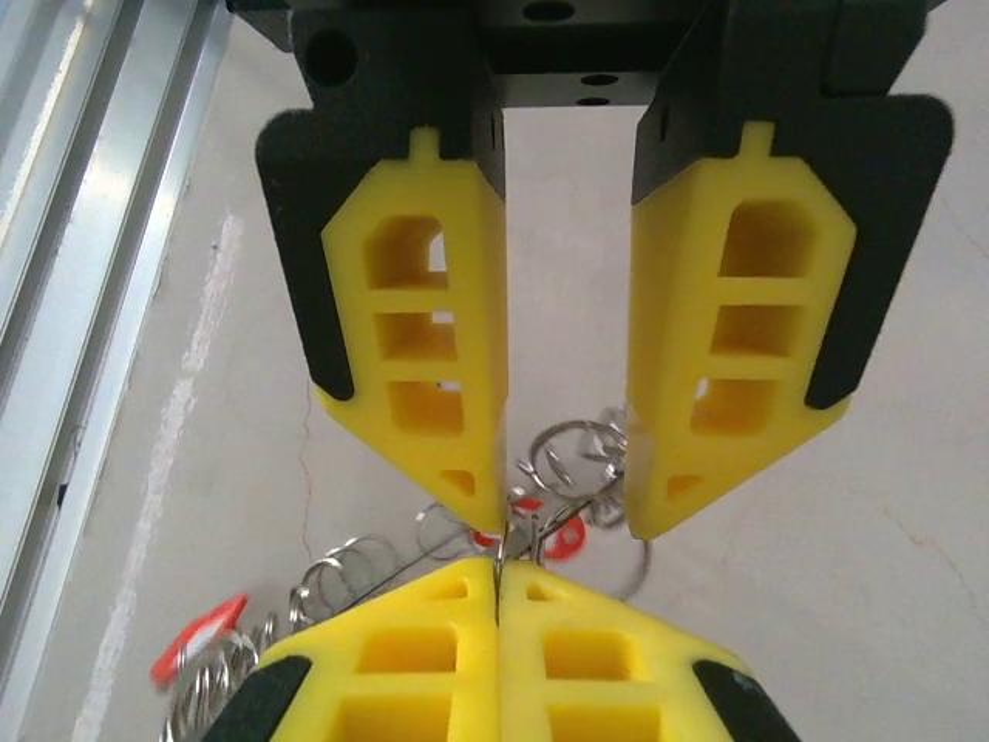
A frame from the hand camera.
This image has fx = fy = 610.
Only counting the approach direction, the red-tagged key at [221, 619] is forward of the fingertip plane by 0.084 metres.
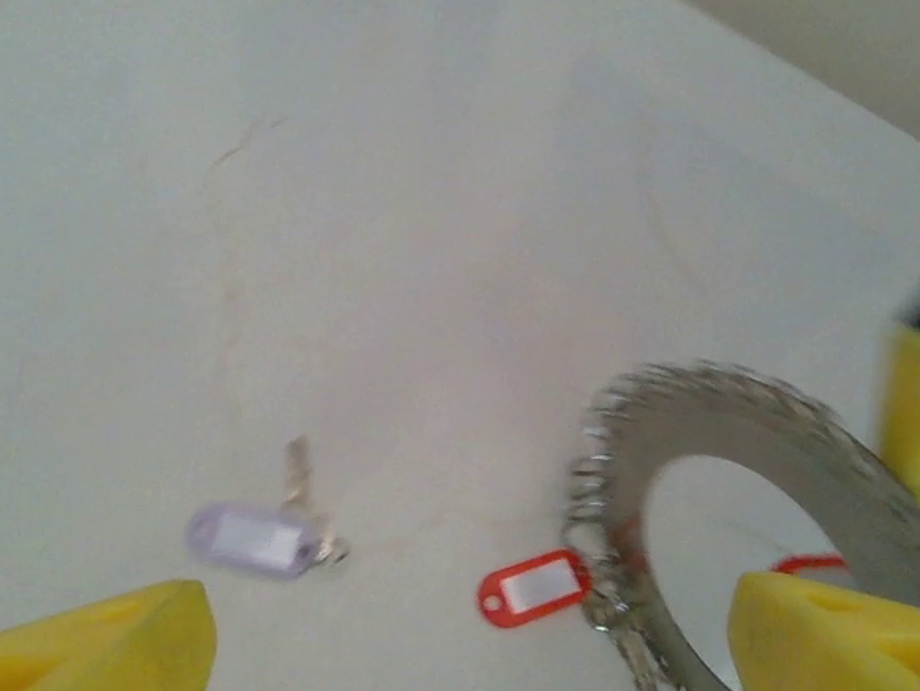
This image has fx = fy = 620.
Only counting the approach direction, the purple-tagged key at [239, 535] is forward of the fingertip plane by 0.120 metres.
